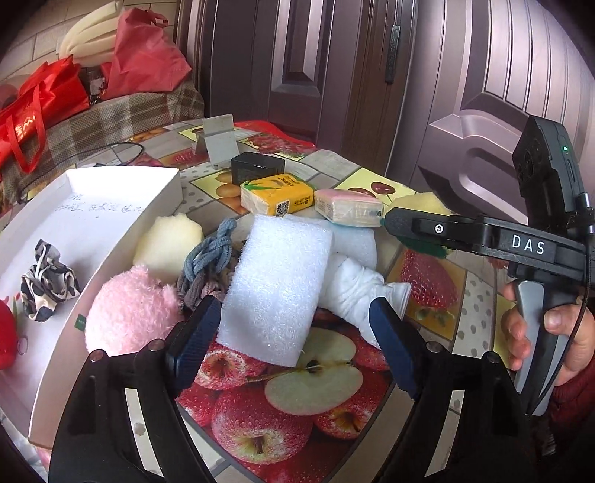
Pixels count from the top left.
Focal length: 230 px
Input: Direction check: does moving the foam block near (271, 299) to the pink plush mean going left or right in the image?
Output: Left
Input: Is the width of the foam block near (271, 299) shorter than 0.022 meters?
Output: No
